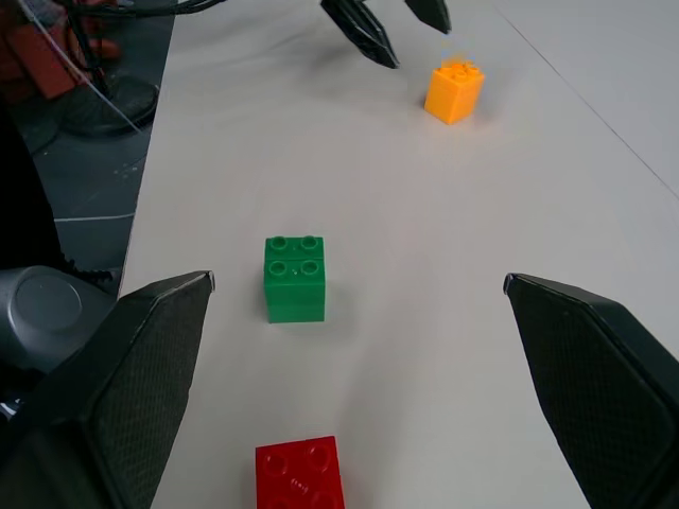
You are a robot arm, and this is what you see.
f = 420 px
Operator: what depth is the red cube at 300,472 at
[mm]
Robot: 146 millimeters
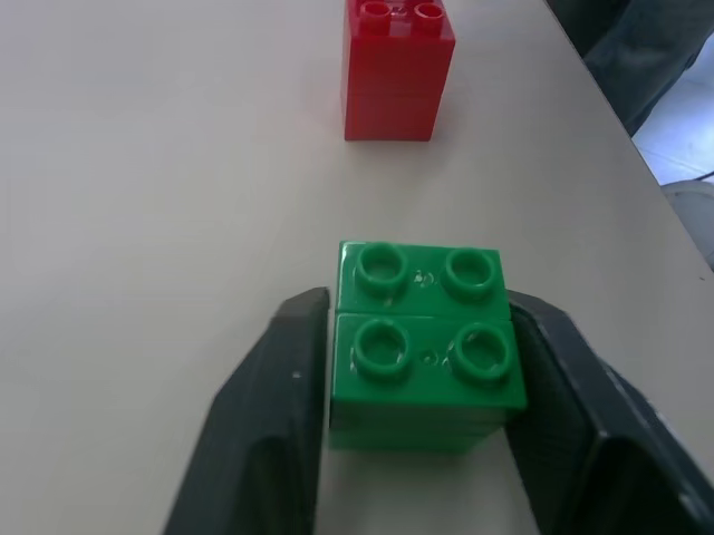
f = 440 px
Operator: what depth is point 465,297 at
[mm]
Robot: 80 millimeters
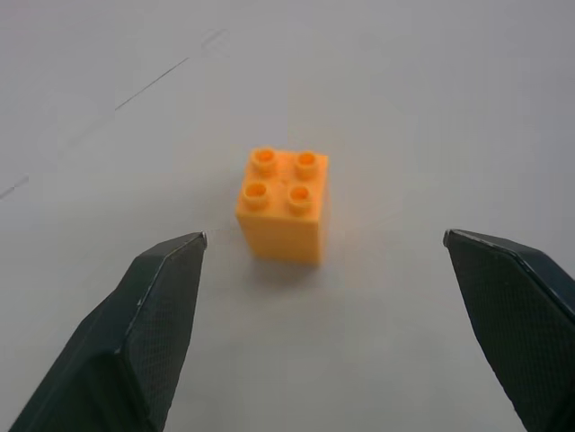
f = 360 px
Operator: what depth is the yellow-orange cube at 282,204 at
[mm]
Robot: 121 millimeters
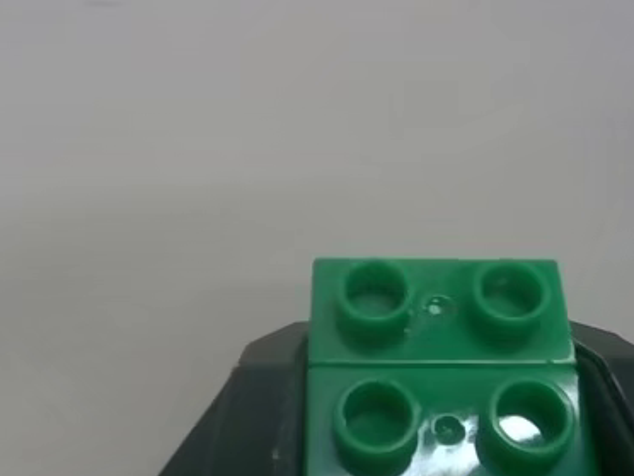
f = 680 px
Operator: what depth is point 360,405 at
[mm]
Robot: 73 millimeters
